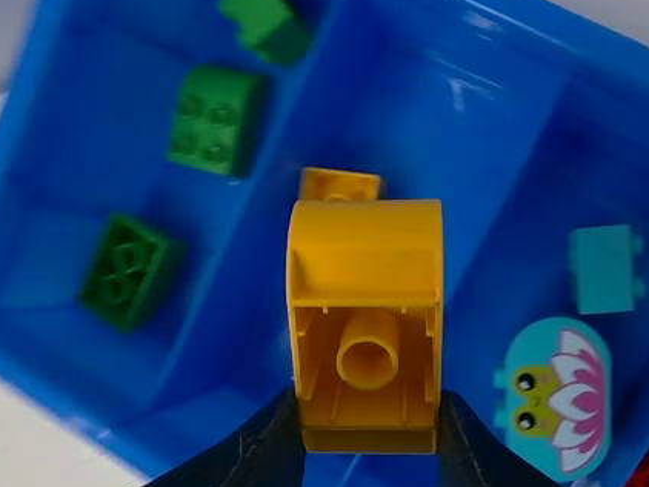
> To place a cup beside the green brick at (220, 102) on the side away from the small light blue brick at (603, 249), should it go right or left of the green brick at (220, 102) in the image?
left
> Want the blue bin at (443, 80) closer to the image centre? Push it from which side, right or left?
right
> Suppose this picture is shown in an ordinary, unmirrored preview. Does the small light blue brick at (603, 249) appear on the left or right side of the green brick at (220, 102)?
right
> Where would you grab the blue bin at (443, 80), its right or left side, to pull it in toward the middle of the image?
left
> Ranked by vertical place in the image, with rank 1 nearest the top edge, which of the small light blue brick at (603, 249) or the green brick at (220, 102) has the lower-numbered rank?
the green brick
